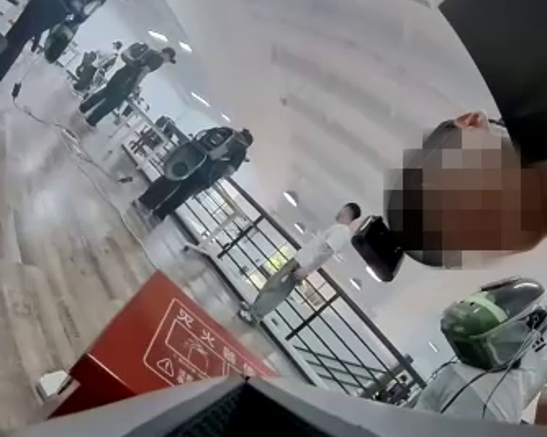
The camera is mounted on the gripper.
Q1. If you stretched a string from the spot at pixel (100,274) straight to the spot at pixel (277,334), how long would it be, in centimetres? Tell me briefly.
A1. ~232.3 cm

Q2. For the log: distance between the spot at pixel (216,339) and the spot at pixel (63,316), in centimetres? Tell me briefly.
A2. Close to 75.5 cm.

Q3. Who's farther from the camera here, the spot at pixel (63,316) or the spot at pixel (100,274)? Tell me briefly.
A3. The spot at pixel (100,274).

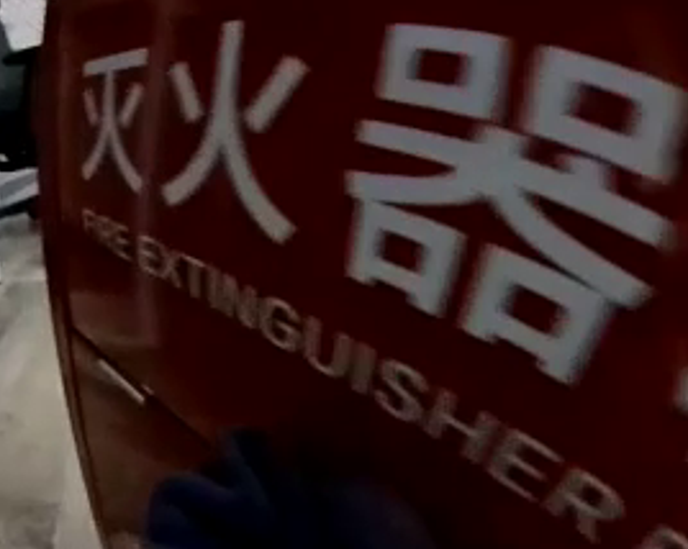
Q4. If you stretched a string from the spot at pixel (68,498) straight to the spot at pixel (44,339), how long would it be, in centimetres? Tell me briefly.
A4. ~44.4 cm

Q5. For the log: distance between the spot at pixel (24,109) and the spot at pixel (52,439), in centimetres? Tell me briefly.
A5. Close to 111.9 cm.

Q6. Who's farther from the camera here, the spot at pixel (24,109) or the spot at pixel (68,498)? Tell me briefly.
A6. The spot at pixel (24,109).

